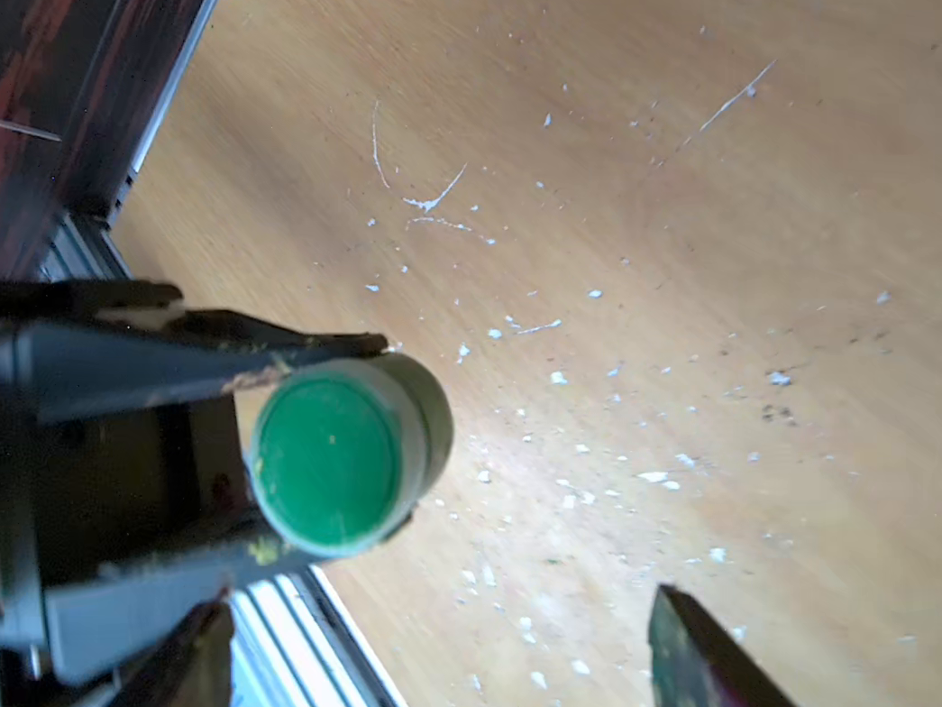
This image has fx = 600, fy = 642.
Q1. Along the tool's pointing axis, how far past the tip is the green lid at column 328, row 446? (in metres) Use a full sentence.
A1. For the fingertips to be even with the green lid at column 328, row 446, the arm must advance 0.021m.

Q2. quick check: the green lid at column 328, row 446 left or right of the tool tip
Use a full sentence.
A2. The side of the gripper that the green lid at column 328, row 446 is on is the left.

